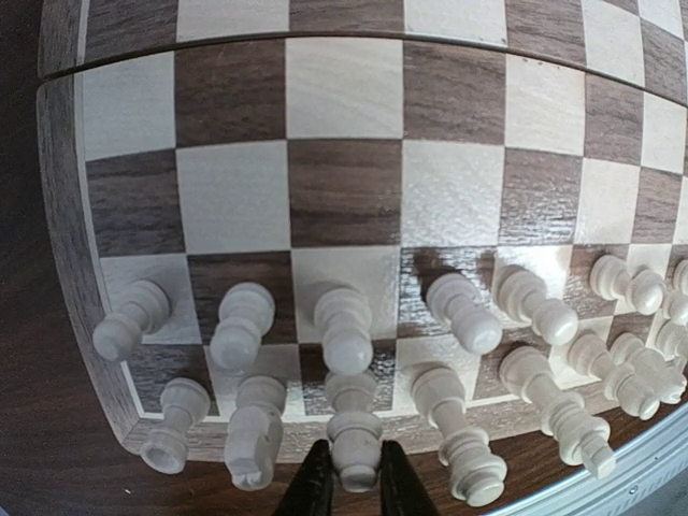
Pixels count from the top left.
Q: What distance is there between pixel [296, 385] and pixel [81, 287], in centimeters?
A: Roughly 8 centimeters.
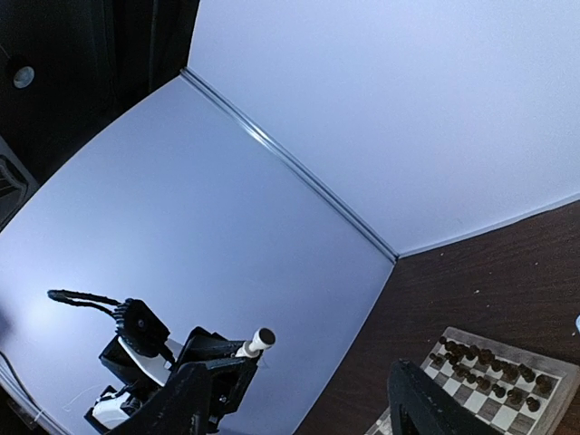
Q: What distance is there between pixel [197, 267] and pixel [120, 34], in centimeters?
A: Roughly 251 centimeters.
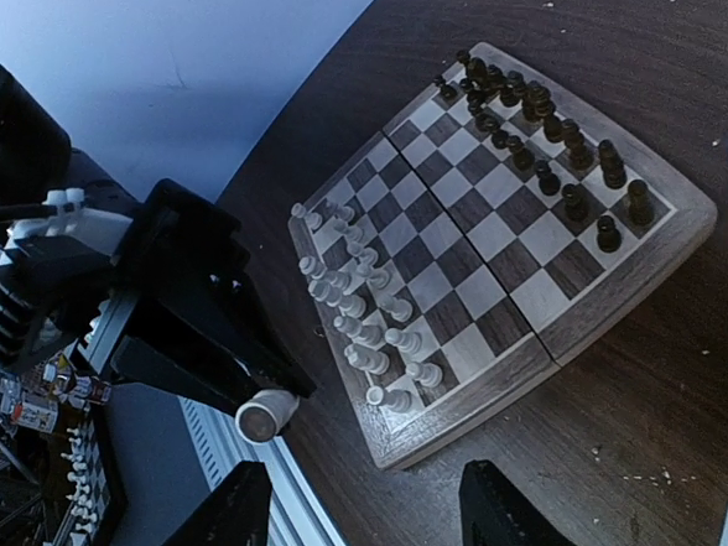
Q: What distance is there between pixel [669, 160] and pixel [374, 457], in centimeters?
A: Roughly 30 centimeters.
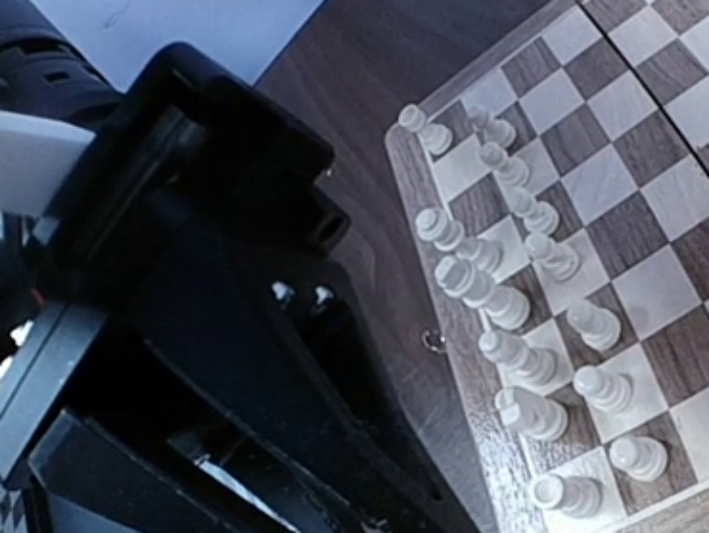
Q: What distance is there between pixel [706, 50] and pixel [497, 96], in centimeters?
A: Roughly 12 centimeters.
